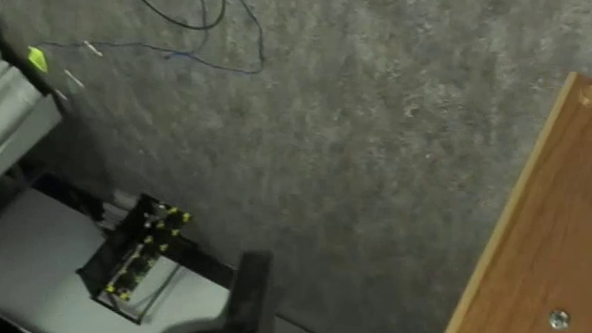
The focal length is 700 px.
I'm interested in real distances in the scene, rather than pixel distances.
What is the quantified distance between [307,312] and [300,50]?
7.867 feet

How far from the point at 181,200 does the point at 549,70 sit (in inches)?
104.09

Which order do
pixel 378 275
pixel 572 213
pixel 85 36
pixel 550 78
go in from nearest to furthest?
pixel 572 213, pixel 550 78, pixel 85 36, pixel 378 275

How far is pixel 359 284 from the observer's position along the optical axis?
158.45 inches

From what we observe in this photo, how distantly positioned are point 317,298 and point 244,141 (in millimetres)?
1416

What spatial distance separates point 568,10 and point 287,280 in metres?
2.798

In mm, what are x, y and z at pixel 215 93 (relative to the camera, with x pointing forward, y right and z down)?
(3251, -369, -337)

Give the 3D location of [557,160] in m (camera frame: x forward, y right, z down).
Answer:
(0.331, 0.125, -0.003)

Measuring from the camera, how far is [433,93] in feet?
8.472

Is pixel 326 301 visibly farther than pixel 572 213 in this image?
Yes

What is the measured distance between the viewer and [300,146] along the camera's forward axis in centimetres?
326.0

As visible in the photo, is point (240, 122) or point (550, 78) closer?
point (550, 78)

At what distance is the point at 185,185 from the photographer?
4154 millimetres

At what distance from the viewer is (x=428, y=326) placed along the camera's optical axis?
3991 mm

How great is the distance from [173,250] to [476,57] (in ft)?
10.157

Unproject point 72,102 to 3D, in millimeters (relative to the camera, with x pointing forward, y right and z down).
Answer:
(4090, -1283, -366)

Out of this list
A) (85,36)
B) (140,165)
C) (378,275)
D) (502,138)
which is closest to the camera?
(502,138)

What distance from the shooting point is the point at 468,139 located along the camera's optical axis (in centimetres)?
268.5

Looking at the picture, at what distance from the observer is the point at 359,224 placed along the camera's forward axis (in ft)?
11.590

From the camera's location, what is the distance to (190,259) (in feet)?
16.095

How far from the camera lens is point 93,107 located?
156.96 inches

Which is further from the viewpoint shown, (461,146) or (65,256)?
(65,256)

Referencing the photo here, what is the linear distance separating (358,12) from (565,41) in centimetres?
70.6
